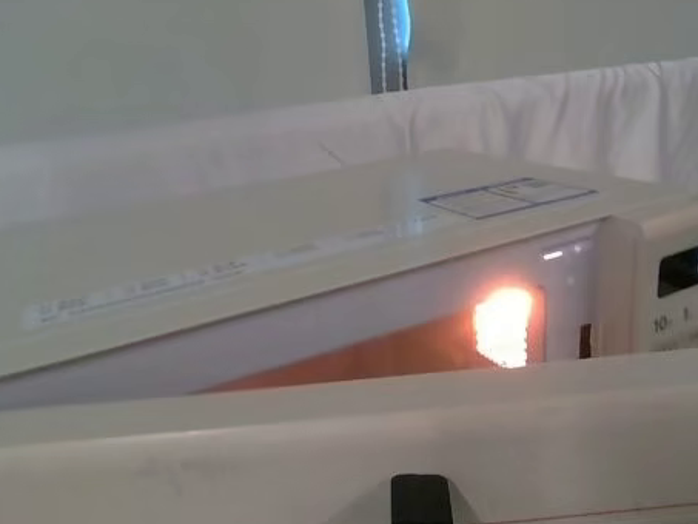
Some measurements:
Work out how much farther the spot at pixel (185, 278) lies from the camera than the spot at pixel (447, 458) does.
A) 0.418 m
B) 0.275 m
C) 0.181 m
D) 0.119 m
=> D
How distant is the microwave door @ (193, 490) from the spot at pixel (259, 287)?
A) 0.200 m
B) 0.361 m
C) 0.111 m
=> C
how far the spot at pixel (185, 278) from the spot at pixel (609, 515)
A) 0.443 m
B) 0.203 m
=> B
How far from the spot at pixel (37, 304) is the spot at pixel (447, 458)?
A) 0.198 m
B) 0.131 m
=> A
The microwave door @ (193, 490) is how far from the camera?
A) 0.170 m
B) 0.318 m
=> A
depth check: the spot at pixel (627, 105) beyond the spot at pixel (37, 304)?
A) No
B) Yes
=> B
